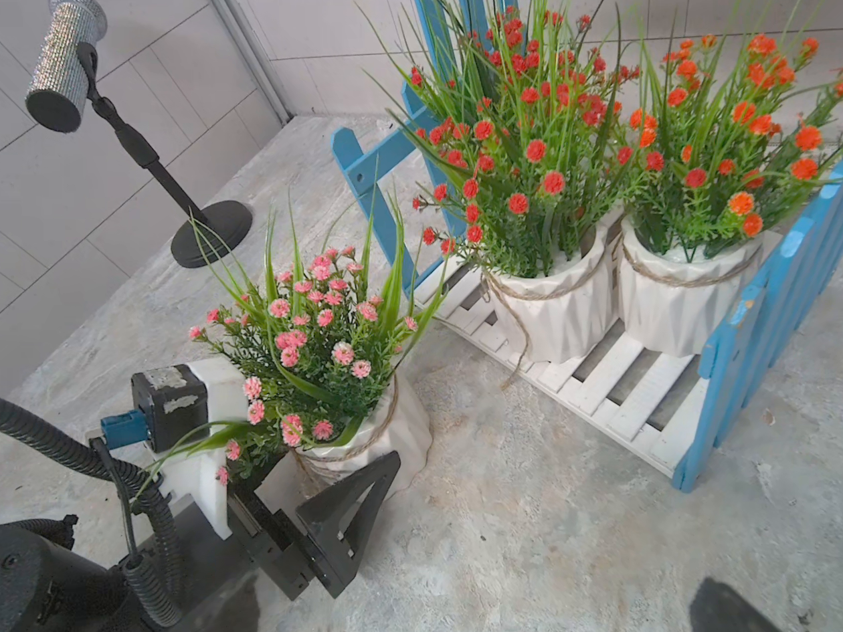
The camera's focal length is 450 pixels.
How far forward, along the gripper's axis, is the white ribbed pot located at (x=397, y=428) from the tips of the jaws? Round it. 0.19 m.
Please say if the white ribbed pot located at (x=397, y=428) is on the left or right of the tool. Left.
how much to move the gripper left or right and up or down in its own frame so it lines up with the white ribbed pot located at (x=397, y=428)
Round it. 0.06 m left; 0.11 m down.
